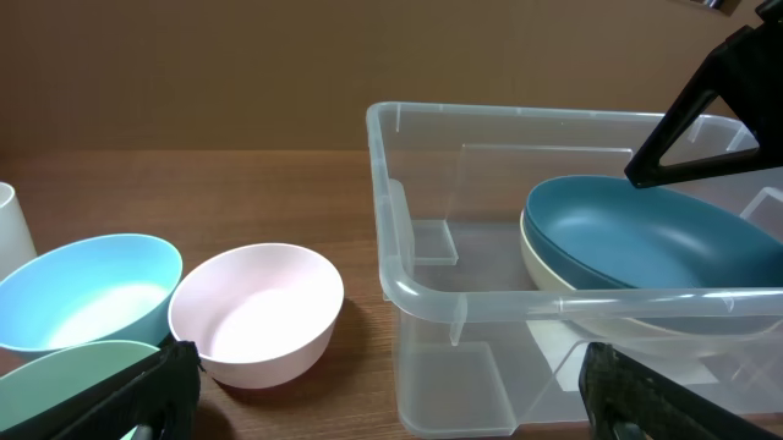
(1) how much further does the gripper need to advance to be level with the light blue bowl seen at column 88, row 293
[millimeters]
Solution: Roughly 195 mm ahead of the tips.
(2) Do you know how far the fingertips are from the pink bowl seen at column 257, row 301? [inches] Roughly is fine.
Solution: Distance is 10 in.
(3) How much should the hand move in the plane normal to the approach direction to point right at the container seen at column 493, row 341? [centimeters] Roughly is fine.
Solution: The sideways and vertical offset from the gripper's axis to the container seen at column 493, row 341 is 5 cm right and 6 cm down.
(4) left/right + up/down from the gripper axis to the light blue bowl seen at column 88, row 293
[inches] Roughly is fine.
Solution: It's 10 in left and 5 in down in the gripper's frame.
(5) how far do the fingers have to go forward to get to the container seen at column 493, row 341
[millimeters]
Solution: 73 mm.
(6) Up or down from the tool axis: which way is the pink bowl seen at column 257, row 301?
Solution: For pointing at the pink bowl seen at column 257, row 301, the required vertical shift in the end effector's frame is down.
